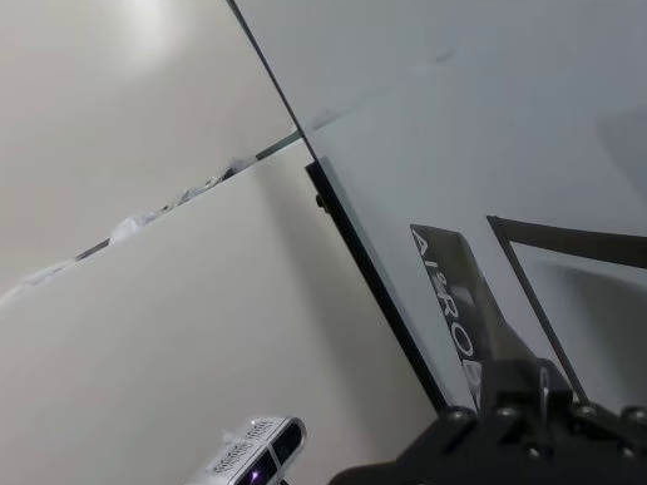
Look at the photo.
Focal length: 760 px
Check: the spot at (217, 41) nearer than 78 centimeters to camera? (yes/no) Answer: no
